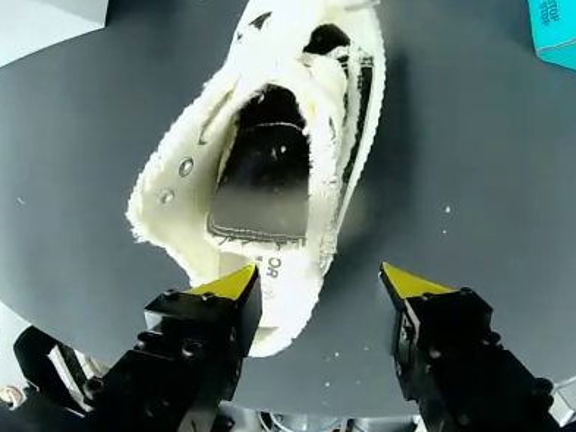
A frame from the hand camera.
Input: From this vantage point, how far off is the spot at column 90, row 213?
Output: 25 cm
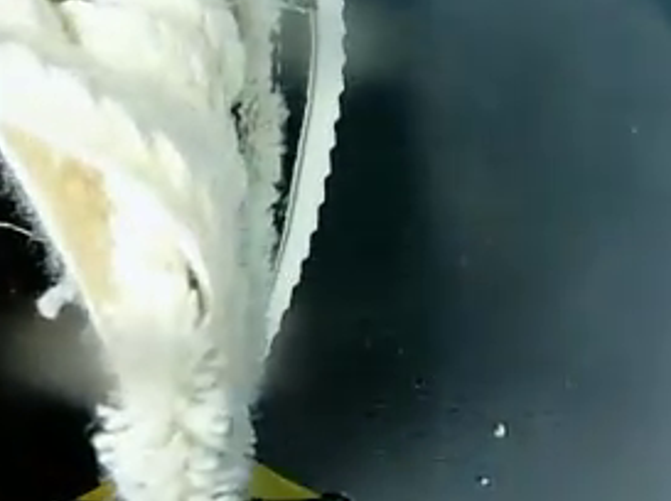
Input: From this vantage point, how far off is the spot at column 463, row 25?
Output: 13 cm
